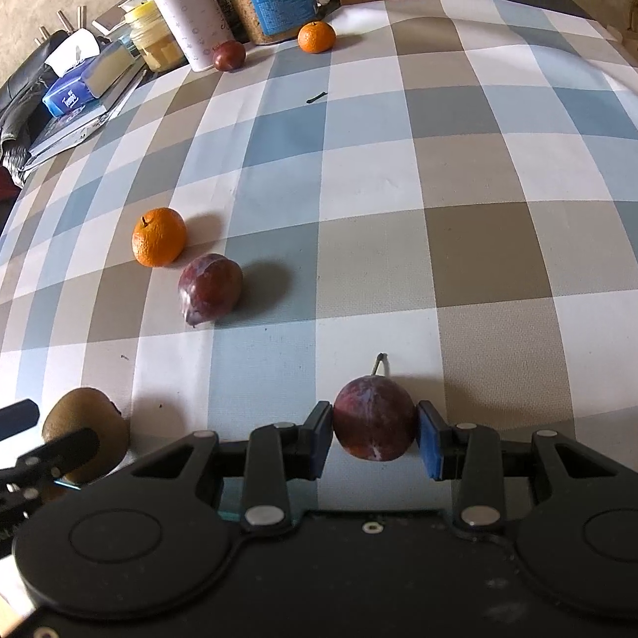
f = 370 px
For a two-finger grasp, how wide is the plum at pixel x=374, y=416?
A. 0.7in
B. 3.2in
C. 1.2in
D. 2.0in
C
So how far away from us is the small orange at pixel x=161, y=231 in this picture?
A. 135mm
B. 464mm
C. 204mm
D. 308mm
C
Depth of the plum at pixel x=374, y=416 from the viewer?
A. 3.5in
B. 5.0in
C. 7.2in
B
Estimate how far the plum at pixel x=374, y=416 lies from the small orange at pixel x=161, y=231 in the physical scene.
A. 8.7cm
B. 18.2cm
B
